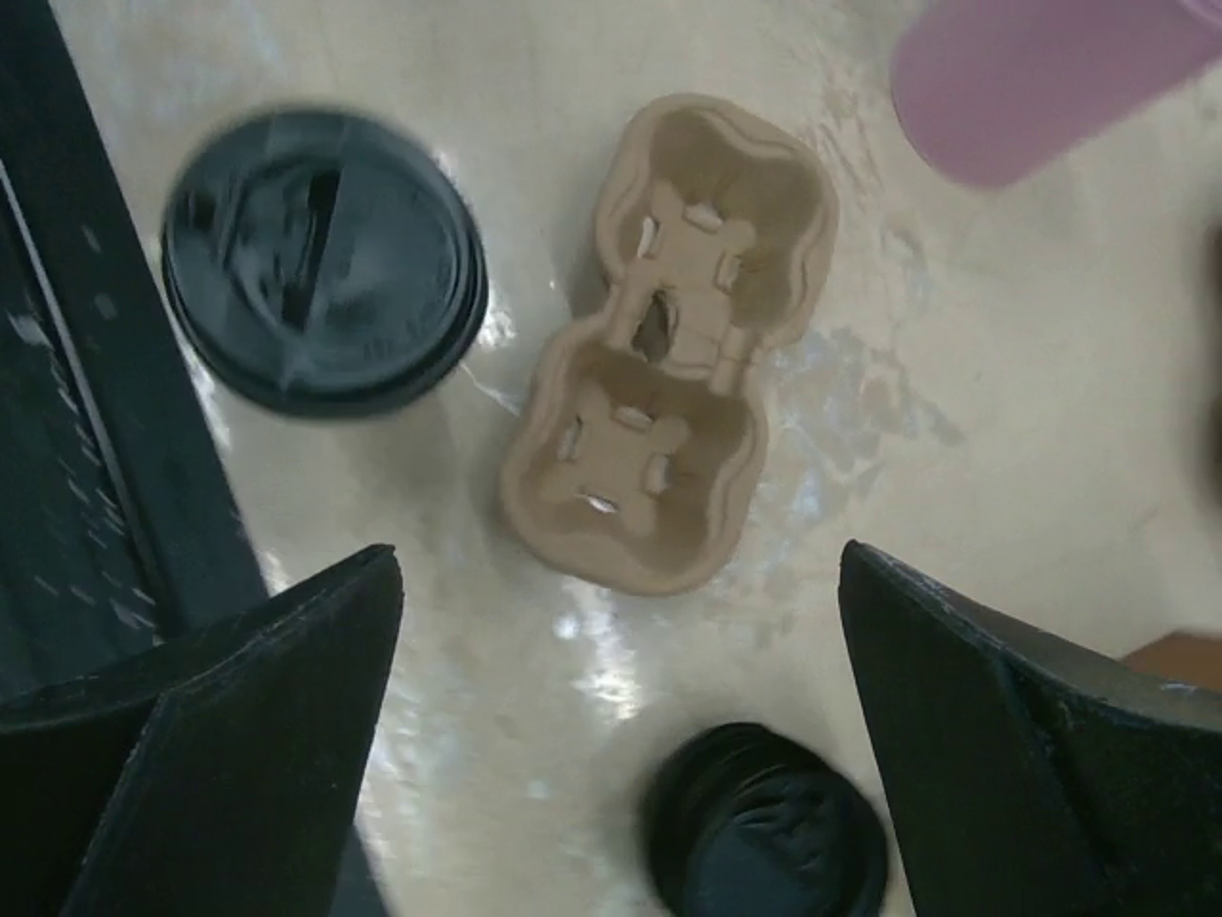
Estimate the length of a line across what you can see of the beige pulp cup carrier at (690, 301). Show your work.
Actual size ≈ 21.3 cm
Edges: (594, 579), (754, 117)
Apparent size = √((754 − 594)² + (579 − 117)²) = 489 px
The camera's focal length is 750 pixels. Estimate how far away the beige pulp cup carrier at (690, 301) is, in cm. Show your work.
Distance = focal length × actual size / apparent size = 750 × 21.3 / 489 = 32.7 cm
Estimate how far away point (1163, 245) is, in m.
0.44
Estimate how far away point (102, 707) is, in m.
0.07
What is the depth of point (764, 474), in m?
0.36
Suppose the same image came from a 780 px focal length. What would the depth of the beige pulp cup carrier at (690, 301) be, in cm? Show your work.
Distance = focal length × actual size / apparent size = 780 × 21.3 / 489 = 34.0 cm
